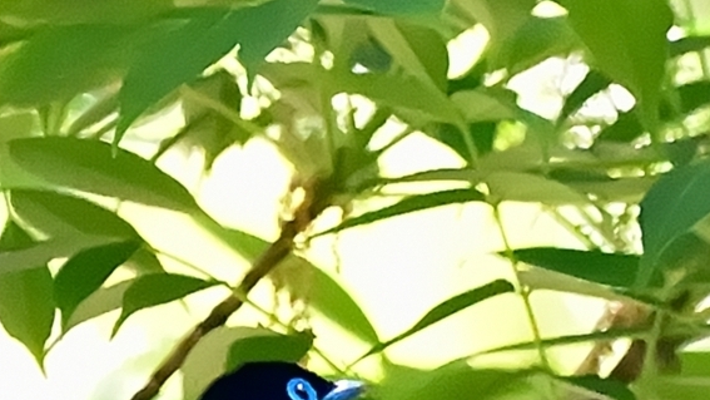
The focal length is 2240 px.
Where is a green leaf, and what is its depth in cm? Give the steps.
Location: (99, 171)
Opposite edges: (9, 144), (195, 203)
Apparent size = sqrt((195 - 9)^2 + (203 - 144)^2) = 195 px
True size ≈ 5.8 cm
Distance = focal length * true size / apparent size = 2240 * 5.8 / 195 = 66.6 cm
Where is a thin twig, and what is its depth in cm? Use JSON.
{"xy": [149, 386], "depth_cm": 72.1}
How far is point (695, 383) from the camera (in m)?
0.677
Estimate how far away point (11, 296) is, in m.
0.700
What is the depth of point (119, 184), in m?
0.669
